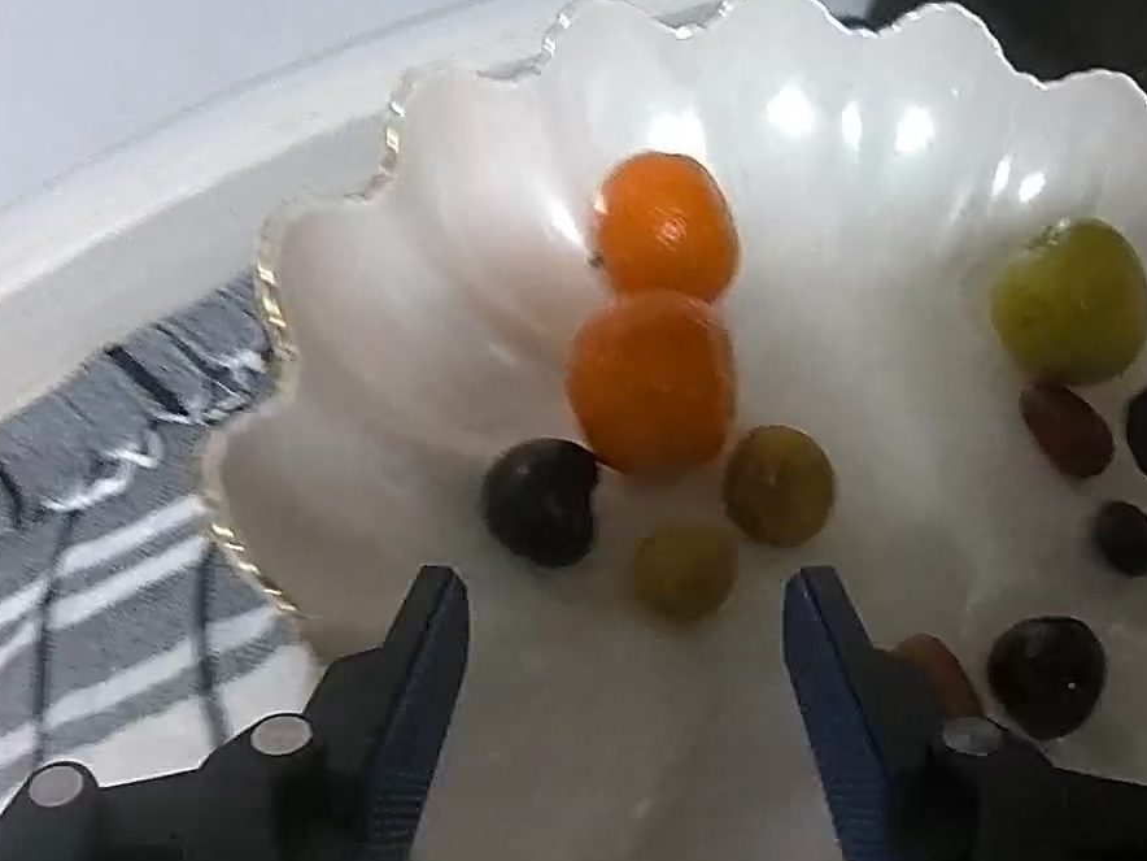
[request] Which way in the image should the green fruit seen at (1071, 311) be dragged so it ends up nearer the brownish-green round fruit seen at (781, 481), left or right?
[reply] left
[request] Which half of the photo should I crop off to remove the green fruit seen at (1071, 311), left or right?
[reply] right
[request] Reading the image from its top edge downward, does the brownish-green round fruit seen at (781, 481) come before the green fruit seen at (1071, 311)?
[reply] no
[request] Were the photo printed and hung upside down on a wall, which of the brownish-green round fruit seen at (781, 481) or the green fruit seen at (1071, 311) would be seen nearer the ceiling?
[reply] the brownish-green round fruit
